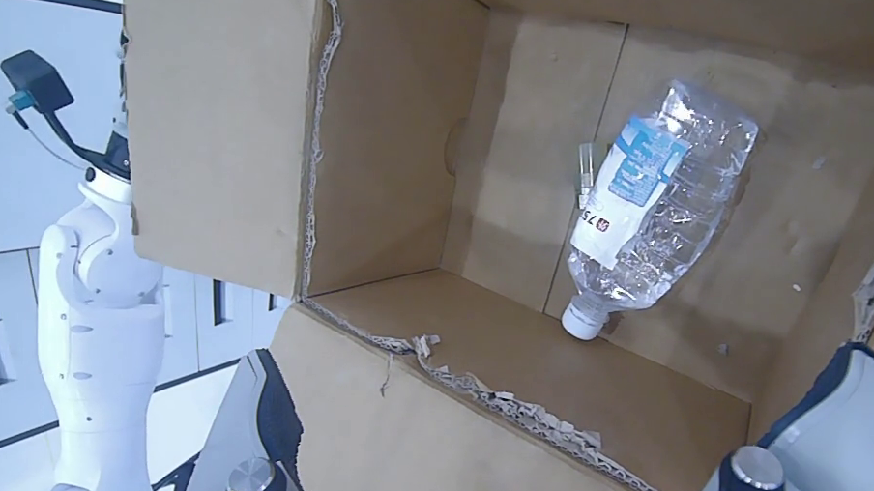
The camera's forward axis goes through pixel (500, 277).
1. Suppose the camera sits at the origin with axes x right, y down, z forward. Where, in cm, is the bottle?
(10.6, -7.5, 28.5)
